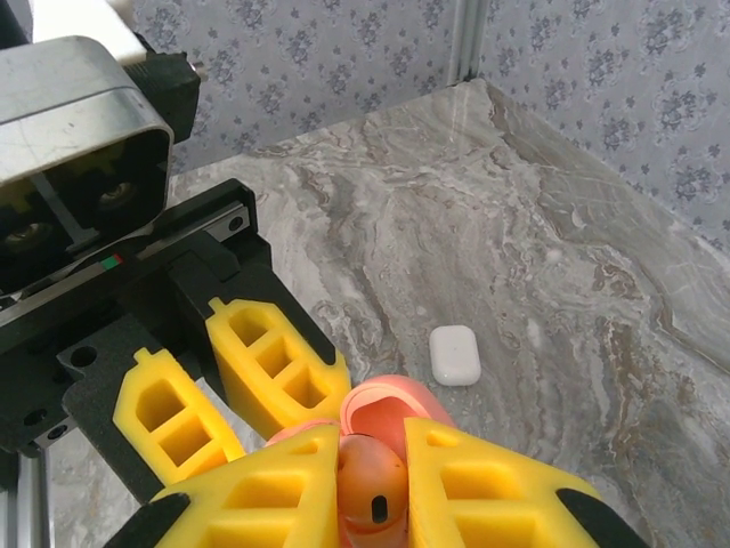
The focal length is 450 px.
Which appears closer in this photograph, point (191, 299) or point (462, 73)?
point (191, 299)

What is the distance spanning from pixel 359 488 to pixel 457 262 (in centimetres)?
44.2

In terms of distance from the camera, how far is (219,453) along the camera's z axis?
10.8 cm

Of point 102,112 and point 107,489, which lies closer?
point 102,112

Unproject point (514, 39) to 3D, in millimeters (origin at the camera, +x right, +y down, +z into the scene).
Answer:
(231, -365, 687)

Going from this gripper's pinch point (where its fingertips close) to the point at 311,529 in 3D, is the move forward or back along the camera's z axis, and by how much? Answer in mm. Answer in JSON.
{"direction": "back", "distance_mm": 37}

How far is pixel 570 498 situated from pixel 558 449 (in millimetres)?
359

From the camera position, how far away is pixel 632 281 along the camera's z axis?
0.479 m

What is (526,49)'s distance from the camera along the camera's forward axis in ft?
2.209

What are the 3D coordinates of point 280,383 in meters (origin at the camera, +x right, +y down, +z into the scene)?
(-0.024, 0.030, 0.122)

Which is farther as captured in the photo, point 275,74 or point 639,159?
point 275,74

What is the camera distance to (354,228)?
544mm

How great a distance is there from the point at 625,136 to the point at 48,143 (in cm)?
66.2

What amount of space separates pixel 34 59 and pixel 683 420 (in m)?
0.482

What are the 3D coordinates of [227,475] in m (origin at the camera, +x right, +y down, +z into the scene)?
(-0.022, 0.032, 0.070)

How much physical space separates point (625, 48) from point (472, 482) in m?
0.631

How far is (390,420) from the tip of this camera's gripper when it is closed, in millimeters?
8

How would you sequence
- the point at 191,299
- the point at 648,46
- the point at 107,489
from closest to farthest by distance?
1. the point at 191,299
2. the point at 107,489
3. the point at 648,46

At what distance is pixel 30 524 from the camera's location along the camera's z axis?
35.3cm

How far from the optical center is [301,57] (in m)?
0.662

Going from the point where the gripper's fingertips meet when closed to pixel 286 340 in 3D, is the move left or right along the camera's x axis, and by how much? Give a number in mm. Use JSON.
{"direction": "left", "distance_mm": 24}

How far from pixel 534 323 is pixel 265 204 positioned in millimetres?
355

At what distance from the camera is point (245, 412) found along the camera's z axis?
135 millimetres

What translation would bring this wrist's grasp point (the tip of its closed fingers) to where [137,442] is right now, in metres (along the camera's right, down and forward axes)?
(-0.054, 0.004, 0.010)

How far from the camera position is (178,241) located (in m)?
0.134

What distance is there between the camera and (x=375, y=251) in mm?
519

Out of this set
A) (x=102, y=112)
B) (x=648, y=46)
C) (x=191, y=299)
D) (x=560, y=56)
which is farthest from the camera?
(x=560, y=56)
